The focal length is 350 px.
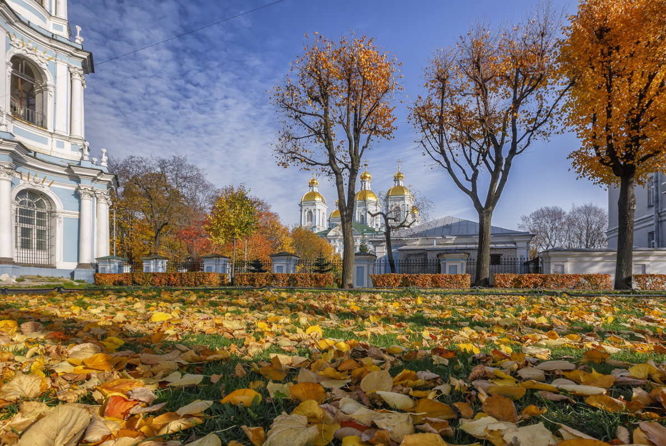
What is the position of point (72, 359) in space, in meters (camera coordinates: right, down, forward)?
(-1.30, 0.68, 1.74)

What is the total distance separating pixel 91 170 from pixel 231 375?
21.0 metres

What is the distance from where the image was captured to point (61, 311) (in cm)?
380

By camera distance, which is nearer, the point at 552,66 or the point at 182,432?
the point at 182,432

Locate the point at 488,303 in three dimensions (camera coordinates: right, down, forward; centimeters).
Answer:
(249, 129, 561)

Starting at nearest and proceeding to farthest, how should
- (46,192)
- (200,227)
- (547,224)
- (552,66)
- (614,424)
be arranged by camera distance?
(614,424) → (552,66) → (46,192) → (200,227) → (547,224)

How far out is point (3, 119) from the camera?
1486 cm

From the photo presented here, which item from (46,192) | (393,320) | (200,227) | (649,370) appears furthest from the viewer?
(200,227)

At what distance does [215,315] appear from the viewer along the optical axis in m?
4.00

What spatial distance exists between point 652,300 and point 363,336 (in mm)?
6271

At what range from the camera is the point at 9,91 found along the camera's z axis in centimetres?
1595

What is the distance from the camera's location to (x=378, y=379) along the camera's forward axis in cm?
144

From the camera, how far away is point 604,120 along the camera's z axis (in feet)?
36.2

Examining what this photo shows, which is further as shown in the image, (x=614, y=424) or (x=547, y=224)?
(x=547, y=224)

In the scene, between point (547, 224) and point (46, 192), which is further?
point (547, 224)

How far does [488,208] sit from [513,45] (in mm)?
6004

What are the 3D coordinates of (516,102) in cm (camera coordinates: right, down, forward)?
(690, -453, 1316)

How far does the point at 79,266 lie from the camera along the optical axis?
18078mm

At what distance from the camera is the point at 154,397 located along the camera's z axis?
4.60 feet

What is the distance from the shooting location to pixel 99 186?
63.4 ft

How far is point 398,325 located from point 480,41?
43.3 ft

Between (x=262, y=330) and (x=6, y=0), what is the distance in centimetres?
2193

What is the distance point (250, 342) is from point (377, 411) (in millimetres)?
1457
